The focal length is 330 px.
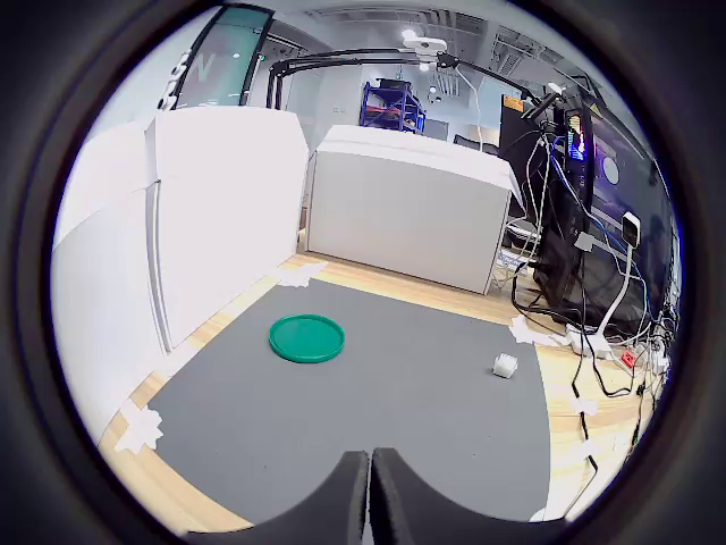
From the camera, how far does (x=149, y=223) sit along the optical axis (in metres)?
0.216

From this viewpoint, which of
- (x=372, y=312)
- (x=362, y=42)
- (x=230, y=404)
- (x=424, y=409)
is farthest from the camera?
(x=362, y=42)

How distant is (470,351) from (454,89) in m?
6.012

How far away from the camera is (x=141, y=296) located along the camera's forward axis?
223 millimetres

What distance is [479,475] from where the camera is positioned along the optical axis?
7.88 inches

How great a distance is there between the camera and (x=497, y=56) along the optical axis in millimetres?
3252

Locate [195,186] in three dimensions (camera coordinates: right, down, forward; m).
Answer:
(-0.178, -0.099, 0.272)

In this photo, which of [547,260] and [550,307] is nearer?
[550,307]

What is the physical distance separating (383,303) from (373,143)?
0.895ft

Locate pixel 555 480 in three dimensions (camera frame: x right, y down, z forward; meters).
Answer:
(0.185, 0.195, 0.165)

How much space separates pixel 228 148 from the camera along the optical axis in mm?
308

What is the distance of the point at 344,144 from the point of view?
51.3cm

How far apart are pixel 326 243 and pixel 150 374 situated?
417 millimetres

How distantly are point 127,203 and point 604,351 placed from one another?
26.39 inches

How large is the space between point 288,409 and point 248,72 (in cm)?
465.9

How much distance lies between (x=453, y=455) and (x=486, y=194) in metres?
0.393

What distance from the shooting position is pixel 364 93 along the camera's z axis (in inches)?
157.63

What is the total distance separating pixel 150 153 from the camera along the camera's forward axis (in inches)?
7.38

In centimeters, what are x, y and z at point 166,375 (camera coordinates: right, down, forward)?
(-21.1, 9.9, 25.1)

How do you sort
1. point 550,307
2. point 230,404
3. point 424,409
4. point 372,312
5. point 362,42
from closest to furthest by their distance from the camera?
point 230,404, point 424,409, point 372,312, point 550,307, point 362,42

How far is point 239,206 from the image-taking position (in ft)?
1.219

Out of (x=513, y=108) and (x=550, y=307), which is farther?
(x=513, y=108)

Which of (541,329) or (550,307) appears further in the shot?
(550,307)
